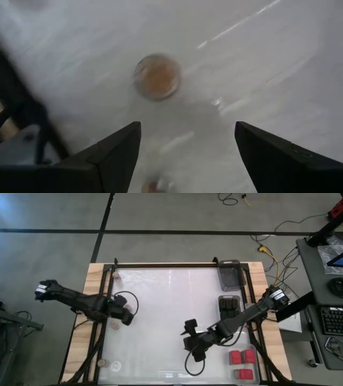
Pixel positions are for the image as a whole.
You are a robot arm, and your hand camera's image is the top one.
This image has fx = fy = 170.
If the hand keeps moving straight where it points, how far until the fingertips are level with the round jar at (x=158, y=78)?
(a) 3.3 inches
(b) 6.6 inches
(a)
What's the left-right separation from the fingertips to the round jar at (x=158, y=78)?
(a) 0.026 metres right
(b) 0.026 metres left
(b)
